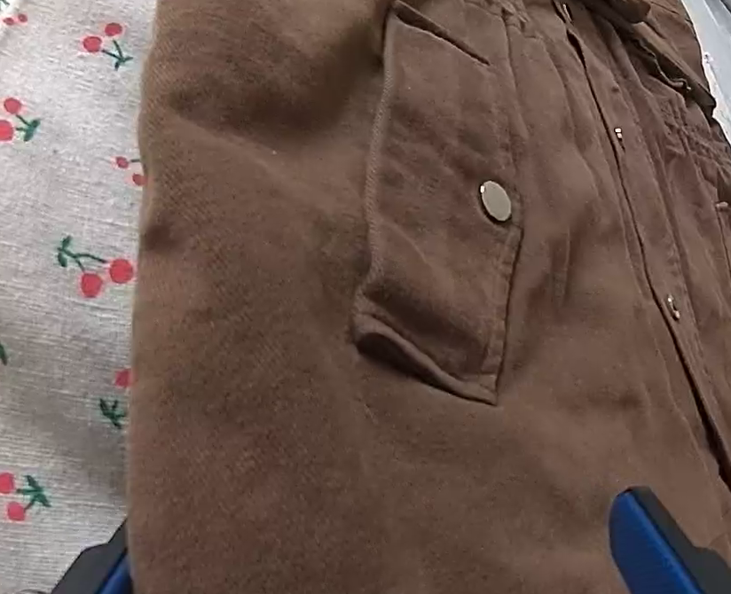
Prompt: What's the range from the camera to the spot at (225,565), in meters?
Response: 0.085 meters

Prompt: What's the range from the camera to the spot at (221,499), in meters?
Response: 0.089 meters

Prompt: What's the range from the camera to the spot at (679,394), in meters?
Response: 0.236 meters

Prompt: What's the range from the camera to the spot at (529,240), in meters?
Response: 0.182 meters

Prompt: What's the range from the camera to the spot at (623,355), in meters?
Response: 0.201 meters

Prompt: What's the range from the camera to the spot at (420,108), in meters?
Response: 0.169 meters

